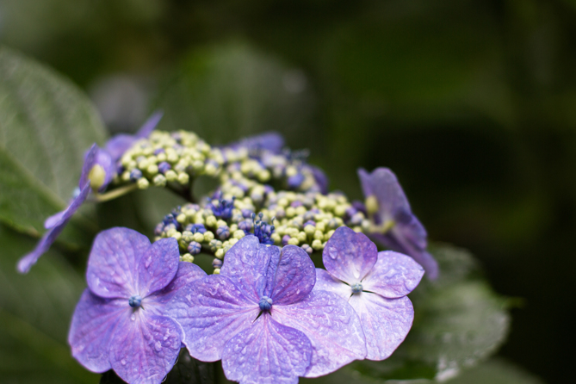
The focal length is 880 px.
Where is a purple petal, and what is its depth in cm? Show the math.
Position in the image: (399, 216)
Endpoints: (360, 168), (433, 279)
Span in pixels = √((433 - 360)² + (279 - 168)²) = 133 px
Real span ≈ 3.8 cm
Depth = focal length × real span / span in pixels = 880 × 3.8 / 133 = 25.1 cm
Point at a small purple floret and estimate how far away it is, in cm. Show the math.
Position in the image: (274, 329)
Endpoints: (183, 292), (363, 355)
Span in pixels = √((363 - 183)² + (355 - 292)²) = 191 px
Real span ≈ 4.6 cm
Depth = focal length × real span / span in pixels = 880 × 4.6 / 191 = 21.2 cm
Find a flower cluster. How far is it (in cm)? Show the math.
Position in the image: (248, 267)
Endpoints: (26, 257), (431, 274)
Span in pixels = √((431 - 26)² + (274 - 257)²) = 405 px
Real span ≈ 10.2 cm
Depth = focal length × real span / span in pixels = 880 × 10.2 / 405 = 22.2 cm
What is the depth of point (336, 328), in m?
0.216
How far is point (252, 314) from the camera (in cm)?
21.6
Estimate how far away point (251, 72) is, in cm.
34.6
